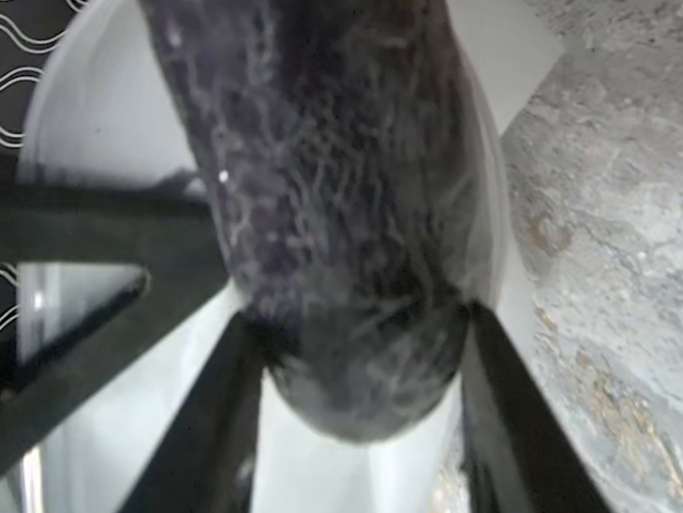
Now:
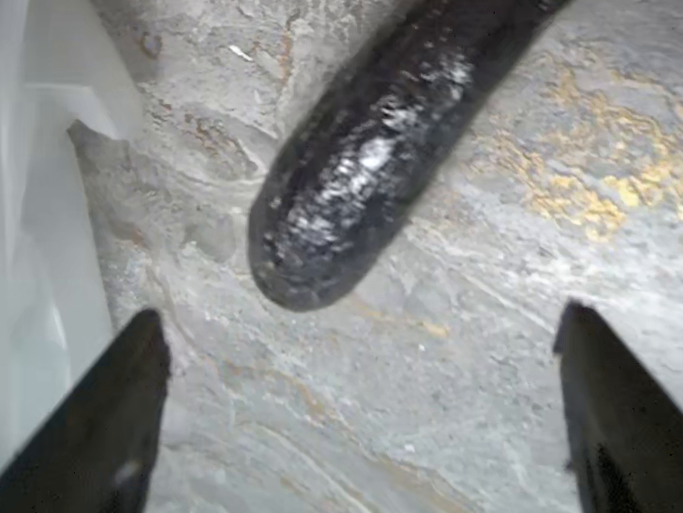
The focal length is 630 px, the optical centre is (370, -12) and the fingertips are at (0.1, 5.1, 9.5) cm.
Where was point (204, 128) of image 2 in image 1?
[611, 393]
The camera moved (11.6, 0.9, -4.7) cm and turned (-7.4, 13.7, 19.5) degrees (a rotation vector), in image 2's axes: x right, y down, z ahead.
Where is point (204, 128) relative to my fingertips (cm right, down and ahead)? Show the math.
Same point in image 1: (611, 393)
Lens distortion: small
Corrected for the turn = (611, 393) rotated by (7.4, -13.7, -19.5) degrees = (534, 198)
Disparity in x = 534 - 204 = 330 px
Pixels from centre = 534 - 370 = 164 px
Depth = (focal length × move right - pixels from centre × move ahead) / disparity = (630 × 11.6 - 164 × (-4.7)) / 330 = (7308 - (-770.8)) / 330 = 8078.8 / 330 = 24.5 cm
Right of the camera ≈ -6.4 cm
Down from the camera ≈ 5.1 cm
Offset = (right, down, depth) - fingertips = (-6.4, 5.1, 24.5) - (0.1, 5.1, 9.5) = (-6.5, 0.0, 15.0) cm
Would the fingertips close on that exact spot? no
